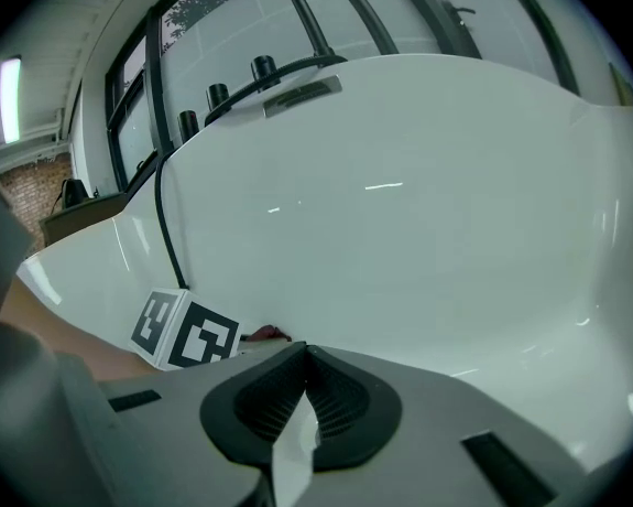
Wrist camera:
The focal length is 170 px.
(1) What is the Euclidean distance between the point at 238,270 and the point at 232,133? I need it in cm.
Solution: 21.8
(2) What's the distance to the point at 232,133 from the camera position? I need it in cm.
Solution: 21.1
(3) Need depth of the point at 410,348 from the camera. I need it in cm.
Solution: 20.8
